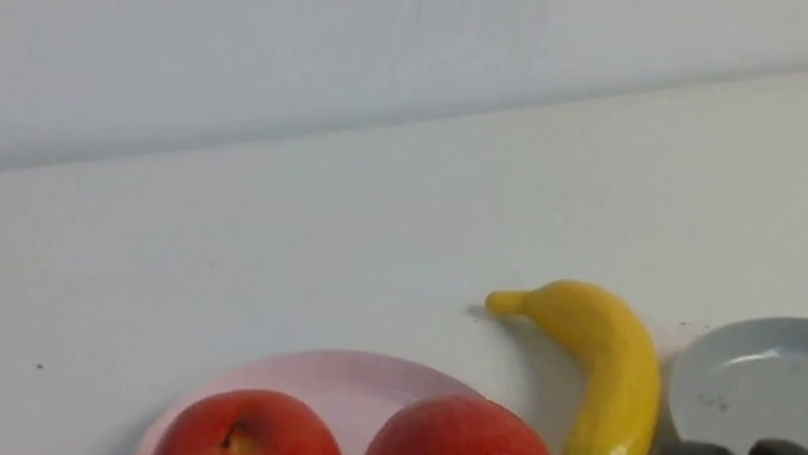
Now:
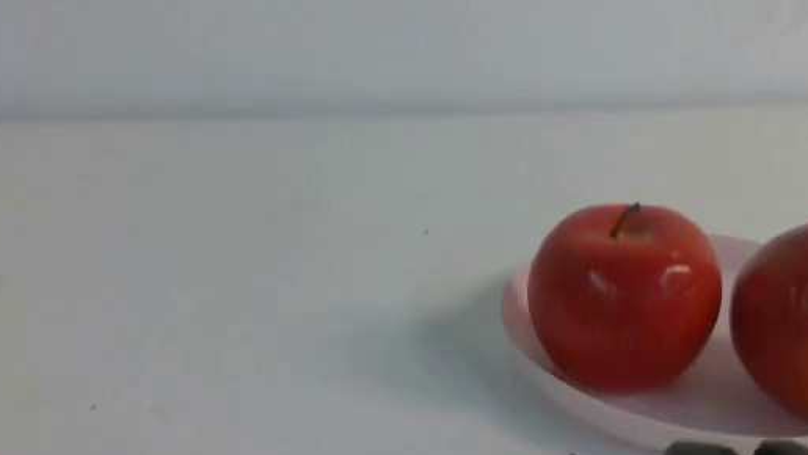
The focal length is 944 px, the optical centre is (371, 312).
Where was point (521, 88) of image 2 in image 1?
[142, 134]
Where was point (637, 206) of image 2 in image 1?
[253, 397]
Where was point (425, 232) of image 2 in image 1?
[41, 368]
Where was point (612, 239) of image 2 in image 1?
[226, 453]
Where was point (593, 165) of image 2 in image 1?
[227, 235]
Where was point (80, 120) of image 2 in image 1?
out of view
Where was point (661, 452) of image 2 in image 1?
out of view
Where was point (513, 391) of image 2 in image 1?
out of view
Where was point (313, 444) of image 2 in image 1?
out of view
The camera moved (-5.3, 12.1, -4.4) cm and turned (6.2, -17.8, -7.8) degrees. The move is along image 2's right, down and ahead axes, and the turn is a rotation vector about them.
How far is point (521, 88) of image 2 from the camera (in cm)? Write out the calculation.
Same point in image 1: (142, 134)
Lens distortion: small
With the camera's turn undone = (142, 134) rotated by (-6.2, 17.8, 7.8) degrees = (459, 233)
Shift in y = 233 − 88 = 145 px
Pixels from centre = 233 − 312 = -79 px
Depth = (focal length × move down − pixels from centre × move ahead) ÷ shift = (944 × 12.1 − (-79) × (-4.4)) ÷ 145 = (11422.4 − 347.6) ÷ 145 = 11074.8 ÷ 145 = 76.4 cm
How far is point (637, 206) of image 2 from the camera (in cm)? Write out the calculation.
Same point in image 1: (253, 397)
Lens distortion: small
With the camera's turn undone = (253, 397) rotated by (-6.2, 17.8, 7.8) degrees = (531, 506)
Shift in y = 506 − 206 = 300 px
Pixels from centre = 506 − 312 = 194 px
Depth = (focal length × move down − pixels from centre × move ahead) ÷ shift = (944 × 12.1 − 194 × (-4.4)) ÷ 300 = (11422.4 − (-853.6)) ÷ 300 = 12276 ÷ 300 = 40.9 cm
